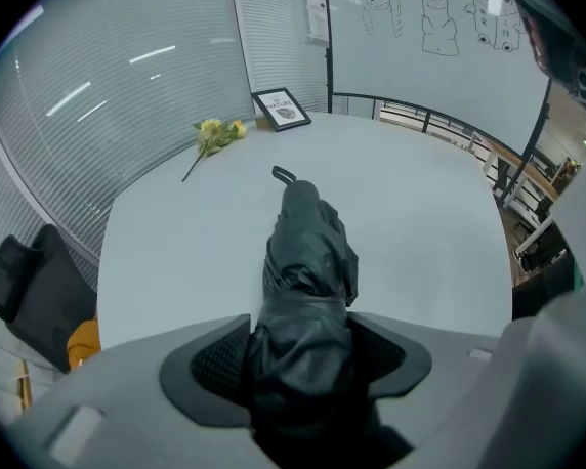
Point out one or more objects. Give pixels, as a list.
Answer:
- umbrella [304,257]

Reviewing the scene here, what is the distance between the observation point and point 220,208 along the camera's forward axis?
0.787ft

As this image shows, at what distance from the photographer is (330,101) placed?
0.91 metres

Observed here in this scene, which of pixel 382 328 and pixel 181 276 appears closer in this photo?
pixel 382 328

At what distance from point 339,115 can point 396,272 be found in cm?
79.2

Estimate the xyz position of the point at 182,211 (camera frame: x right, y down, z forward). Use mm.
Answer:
(-204, -44, 253)

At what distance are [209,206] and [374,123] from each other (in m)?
0.68

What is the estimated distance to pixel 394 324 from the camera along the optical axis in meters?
0.07

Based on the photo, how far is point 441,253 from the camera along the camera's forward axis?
14.4cm

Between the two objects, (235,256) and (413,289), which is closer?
(413,289)

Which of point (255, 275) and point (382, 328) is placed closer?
point (382, 328)

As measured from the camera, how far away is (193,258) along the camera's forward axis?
182 mm

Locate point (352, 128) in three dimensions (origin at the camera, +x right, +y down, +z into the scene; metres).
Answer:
(0.206, -0.372, 0.461)

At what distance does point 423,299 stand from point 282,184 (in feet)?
0.84

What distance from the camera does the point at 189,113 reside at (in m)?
0.51

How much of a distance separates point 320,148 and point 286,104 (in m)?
0.35

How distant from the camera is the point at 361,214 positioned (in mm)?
198

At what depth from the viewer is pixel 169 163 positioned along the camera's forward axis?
1.609ft
